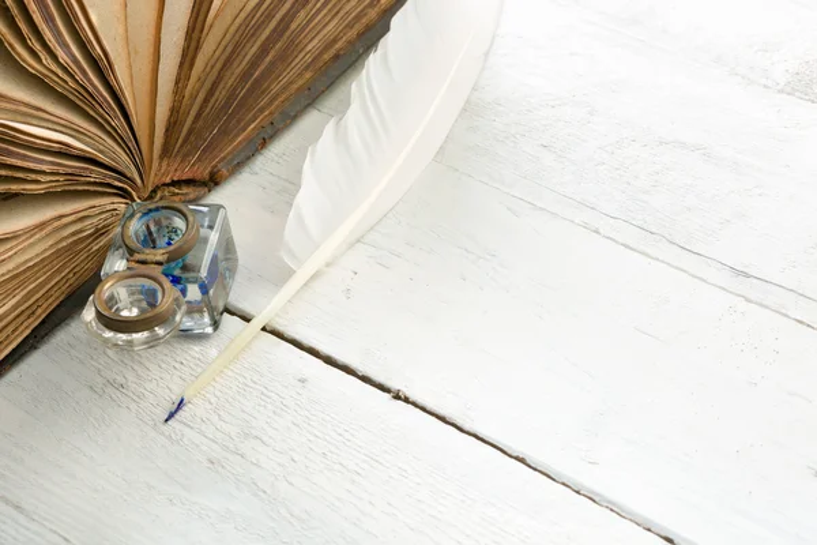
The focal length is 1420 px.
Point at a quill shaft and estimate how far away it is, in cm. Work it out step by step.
Pixel: (298, 274)
Edges: (170, 418), (473, 34)
Apparent size = sqrt((473 - 170)^2 + (418 - 34)^2) = 489 px
Actual size: about 21.2 cm
Depth = focal length * actual size / apparent size = 1420 * 21.2 / 489 = 61.6 cm
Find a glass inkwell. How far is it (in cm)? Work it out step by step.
Pixel: (164, 275)
Edges: (102, 341), (225, 210)
Apparent size = sqrt((225 - 102)^2 + (341 - 210)^2) = 180 px
Actual size: about 7.4 cm
Depth = focal length * actual size / apparent size = 1420 * 7.4 / 180 = 58.4 cm
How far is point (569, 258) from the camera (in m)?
0.66
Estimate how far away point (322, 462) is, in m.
0.58
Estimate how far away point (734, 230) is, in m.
0.68
